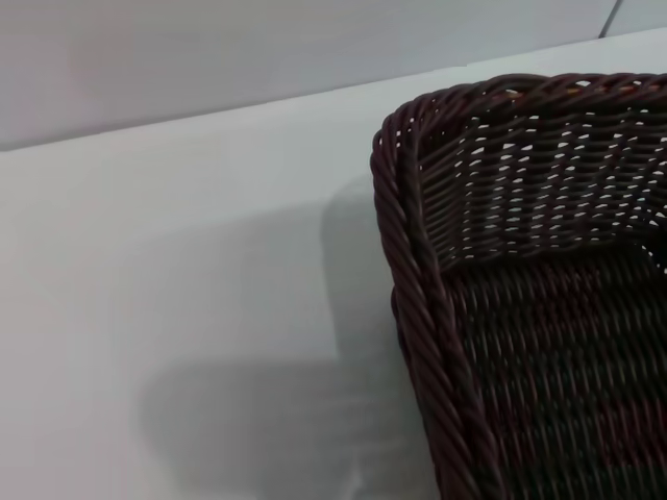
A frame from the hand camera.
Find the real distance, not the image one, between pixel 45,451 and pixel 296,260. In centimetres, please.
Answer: 15.5 cm
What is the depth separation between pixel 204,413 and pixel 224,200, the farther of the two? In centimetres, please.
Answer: 6.8 cm
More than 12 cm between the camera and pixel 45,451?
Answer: Yes
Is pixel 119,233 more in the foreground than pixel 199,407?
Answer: No
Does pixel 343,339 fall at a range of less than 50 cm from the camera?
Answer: Yes
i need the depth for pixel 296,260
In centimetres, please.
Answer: 35.7 cm
